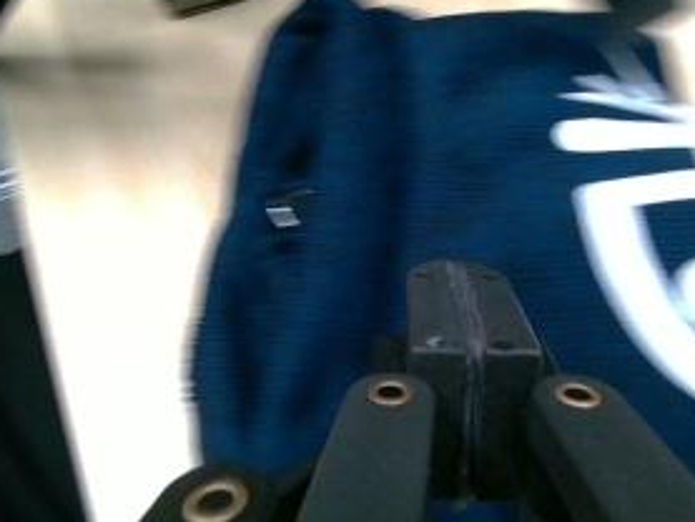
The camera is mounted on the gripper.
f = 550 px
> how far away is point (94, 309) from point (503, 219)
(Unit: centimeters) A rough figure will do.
14
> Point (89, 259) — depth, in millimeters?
211
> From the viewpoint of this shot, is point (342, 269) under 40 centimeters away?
yes
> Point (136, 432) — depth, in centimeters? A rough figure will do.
17
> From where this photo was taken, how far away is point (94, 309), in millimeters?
198
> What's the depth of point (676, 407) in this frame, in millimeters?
146
